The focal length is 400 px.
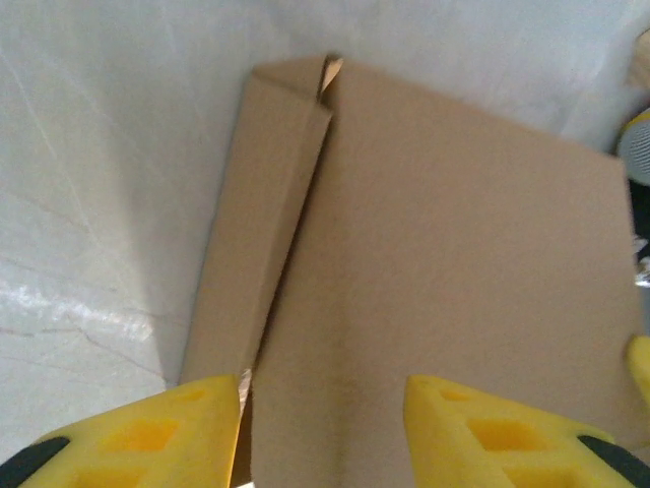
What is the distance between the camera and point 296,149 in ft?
0.326

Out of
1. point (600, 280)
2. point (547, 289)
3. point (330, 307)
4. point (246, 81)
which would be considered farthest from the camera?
point (600, 280)

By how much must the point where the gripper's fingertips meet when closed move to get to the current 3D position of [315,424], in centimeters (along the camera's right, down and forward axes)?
(-0.2, 1.1, 0.9)

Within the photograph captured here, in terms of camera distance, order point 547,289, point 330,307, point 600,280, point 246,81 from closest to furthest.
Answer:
point 330,307 < point 246,81 < point 547,289 < point 600,280

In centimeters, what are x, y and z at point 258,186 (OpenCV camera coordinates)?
(-1.7, -1.6, 11.2)

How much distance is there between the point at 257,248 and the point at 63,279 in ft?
0.199

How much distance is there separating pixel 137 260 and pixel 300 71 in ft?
0.255

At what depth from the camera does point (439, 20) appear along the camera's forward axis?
147 millimetres

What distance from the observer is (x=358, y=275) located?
0.103m

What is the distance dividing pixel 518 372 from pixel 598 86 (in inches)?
7.37

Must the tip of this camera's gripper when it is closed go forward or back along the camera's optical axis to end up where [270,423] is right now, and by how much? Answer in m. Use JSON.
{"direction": "forward", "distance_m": 0.020}

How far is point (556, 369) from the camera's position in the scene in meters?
0.155

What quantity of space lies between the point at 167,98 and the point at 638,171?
0.292 meters

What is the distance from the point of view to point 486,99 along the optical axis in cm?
18.2

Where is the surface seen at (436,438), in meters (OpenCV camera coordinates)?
(0.020, 0.034, 0.069)

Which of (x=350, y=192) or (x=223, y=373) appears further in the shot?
(x=223, y=373)

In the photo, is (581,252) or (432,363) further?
(581,252)

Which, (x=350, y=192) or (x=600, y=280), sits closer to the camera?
(x=350, y=192)

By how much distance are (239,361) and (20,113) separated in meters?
0.085

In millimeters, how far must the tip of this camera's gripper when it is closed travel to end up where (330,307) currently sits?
21

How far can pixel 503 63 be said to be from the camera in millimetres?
177

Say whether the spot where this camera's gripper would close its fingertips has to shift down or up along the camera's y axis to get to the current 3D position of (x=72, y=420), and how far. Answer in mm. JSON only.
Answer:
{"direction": "down", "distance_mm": 29}

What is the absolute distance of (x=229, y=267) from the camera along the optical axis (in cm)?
12.4

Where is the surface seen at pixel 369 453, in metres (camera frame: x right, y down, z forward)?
(0.013, 0.053, 0.101)

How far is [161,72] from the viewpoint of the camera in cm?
10.7

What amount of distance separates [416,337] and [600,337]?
0.396ft

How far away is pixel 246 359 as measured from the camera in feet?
0.381
